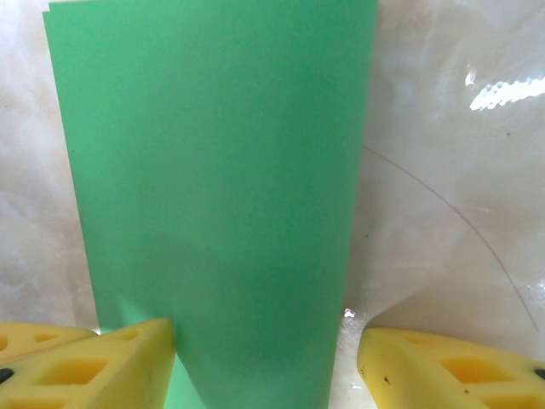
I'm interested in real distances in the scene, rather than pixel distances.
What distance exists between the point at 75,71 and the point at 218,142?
42 millimetres

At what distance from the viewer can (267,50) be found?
0.201ft

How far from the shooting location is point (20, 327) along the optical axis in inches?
3.85

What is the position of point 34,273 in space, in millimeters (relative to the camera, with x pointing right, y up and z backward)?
(-89, -24, -123)

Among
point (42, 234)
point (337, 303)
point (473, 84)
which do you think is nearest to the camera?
point (473, 84)

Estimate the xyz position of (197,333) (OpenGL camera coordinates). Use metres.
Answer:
(-0.020, -0.034, -0.089)

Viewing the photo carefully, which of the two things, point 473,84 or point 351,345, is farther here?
point 351,345

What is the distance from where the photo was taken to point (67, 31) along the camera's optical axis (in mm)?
77

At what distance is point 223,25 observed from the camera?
0.06 metres

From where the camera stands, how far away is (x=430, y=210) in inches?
2.94

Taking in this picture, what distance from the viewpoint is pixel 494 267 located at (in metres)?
0.07

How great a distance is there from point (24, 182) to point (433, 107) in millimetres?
123

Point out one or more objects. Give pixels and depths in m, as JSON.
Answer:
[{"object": "paper", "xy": [213, 169], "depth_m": 0.073}]

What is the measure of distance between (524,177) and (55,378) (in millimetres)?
103

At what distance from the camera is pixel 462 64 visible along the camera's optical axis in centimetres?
6.4

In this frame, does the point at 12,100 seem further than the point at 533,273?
Yes

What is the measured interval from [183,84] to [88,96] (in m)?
0.03

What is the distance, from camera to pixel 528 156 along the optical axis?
66mm
